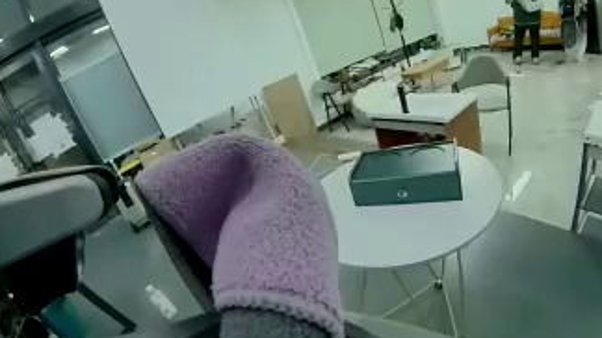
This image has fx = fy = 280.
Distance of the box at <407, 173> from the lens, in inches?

23.0 in from the camera.

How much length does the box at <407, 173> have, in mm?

Probably 242 mm.

